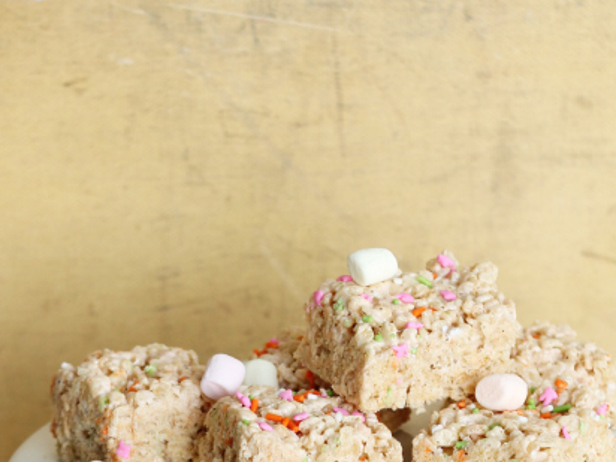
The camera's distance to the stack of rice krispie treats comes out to 615 mm.
